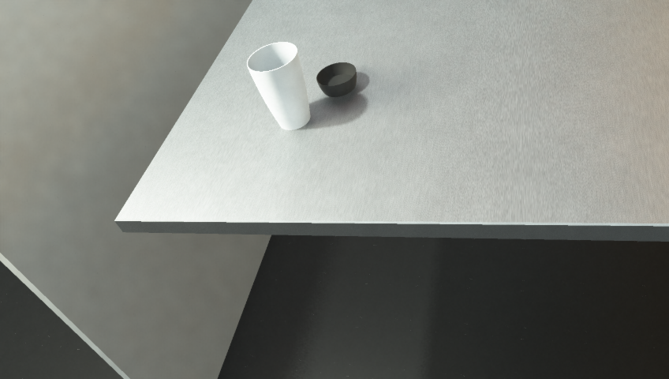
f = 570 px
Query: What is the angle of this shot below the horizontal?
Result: 43°
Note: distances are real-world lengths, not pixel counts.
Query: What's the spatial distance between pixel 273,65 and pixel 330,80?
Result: 0.118 meters
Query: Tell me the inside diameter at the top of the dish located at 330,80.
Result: 0.065 meters
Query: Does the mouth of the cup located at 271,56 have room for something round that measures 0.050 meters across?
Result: yes
